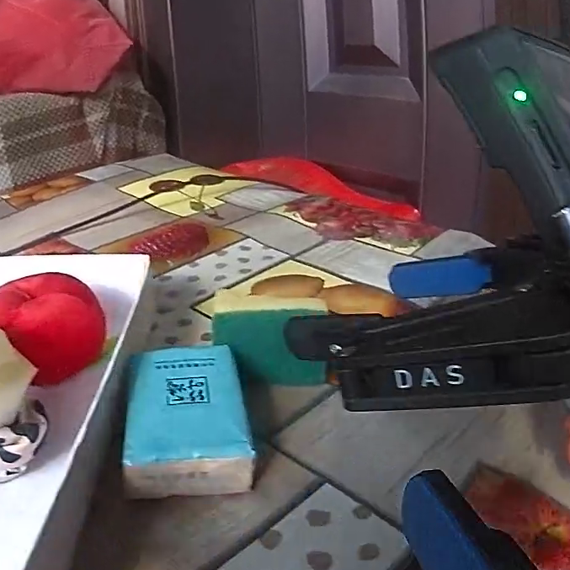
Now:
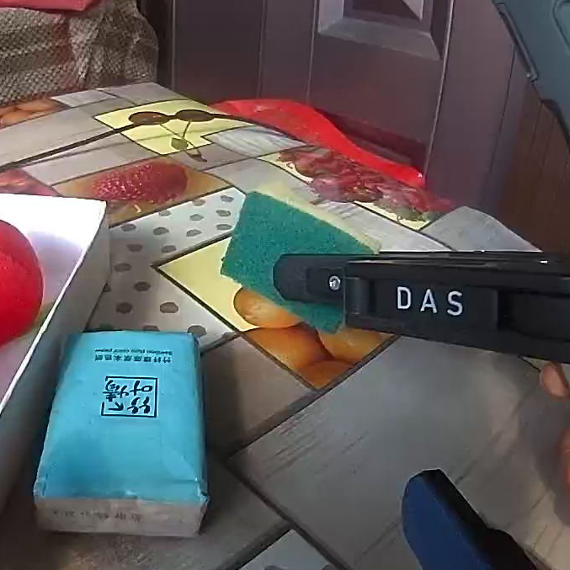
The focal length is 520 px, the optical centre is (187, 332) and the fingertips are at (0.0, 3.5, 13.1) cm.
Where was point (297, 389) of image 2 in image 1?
[320, 385]
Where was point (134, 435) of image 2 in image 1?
[194, 416]
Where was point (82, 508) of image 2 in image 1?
[161, 472]
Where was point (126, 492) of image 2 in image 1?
[194, 455]
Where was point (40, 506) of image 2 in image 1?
[128, 474]
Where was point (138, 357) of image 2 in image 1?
[189, 364]
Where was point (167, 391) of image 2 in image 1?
[216, 385]
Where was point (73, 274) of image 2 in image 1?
[133, 312]
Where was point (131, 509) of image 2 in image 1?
[199, 468]
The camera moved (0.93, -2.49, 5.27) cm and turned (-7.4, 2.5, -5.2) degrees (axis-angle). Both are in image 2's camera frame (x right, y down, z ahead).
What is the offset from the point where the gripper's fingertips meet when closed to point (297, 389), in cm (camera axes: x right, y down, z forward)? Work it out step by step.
Same point in image 1: (320, 385)
Lens distortion: small
Corrected for the turn = (320, 385) rotated by (7.4, -2.5, 5.2) degrees = (293, 328)
Shift in y = 328 − 389 = -61 px
Pixels from centre = 328 − 332 = -4 px
Depth = (focal length × move down − pixels from centre × move ahead) / shift = (520 × (-2.49) − (-4) × 5.27) / (-61) = (-1294.8 − (-21.08)) / (-61) = -1273.72 / (-61) = 20.9 cm
Right of the camera = (x − centre x) × depth / focal length = (297 − 187) × 20.9 / 520 = 4.4 cm
Down from the camera = (y − centre y) × depth / focal length = (389 − 332) × 20.9 / 520 = 2.3 cm
From the fingertips = (right, down, depth) − fingertips = (4.4, 2.3, 20.9) − (0.0, 3.5, 13.1) = (4.4, -1.2, 7.8) cm
Between the fingers? no
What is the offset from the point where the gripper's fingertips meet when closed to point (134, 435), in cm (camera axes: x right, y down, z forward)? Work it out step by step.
Same point in image 1: (194, 416)
Lens distortion: small
Corrected for the turn = (194, 416) rotated by (7.4, -2.5, 5.2) degrees = (167, 347)
Shift in y = 347 − 435 = -88 px
Pixels from centre = 347 − 332 = 15 px
Depth = (focal length × move down − pixels from centre × move ahead) / shift = (520 × (-2.49) − 15 × 5.27) / (-88) = (-1294.8 − 79.05) / (-88) = -1373.85 / (-88) = 15.6 cm
Right of the camera = (x − centre x) × depth / focal length = (134 − 187) × 15.6 / 520 = -1.6 cm
Down from the camera = (y − centre y) × depth / focal length = (435 − 332) × 15.6 / 520 = 3.1 cm
From the fingertips = (right, down, depth) − fingertips = (-1.6, 3.1, 15.6) − (0.0, 3.5, 13.1) = (-1.6, -0.4, 2.5) cm
Between the fingers? no
